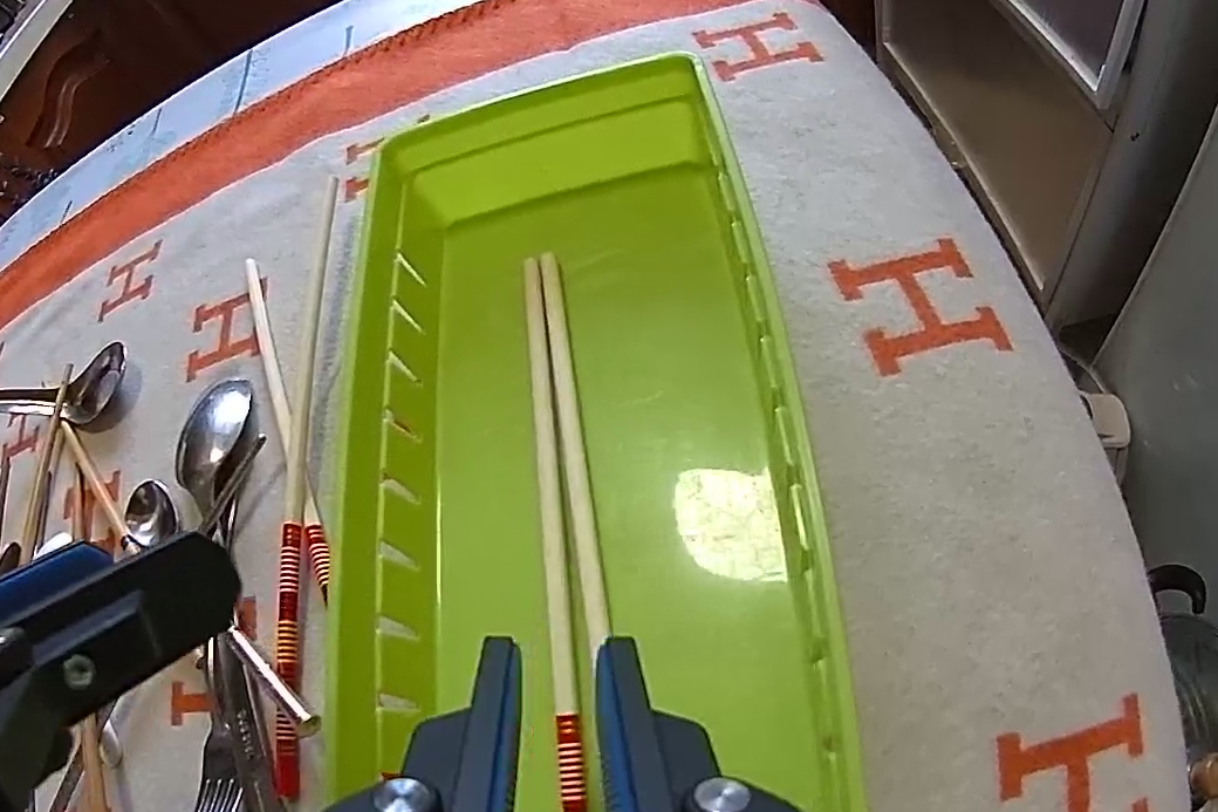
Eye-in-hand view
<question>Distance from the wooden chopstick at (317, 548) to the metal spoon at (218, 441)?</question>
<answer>7.2 cm</answer>
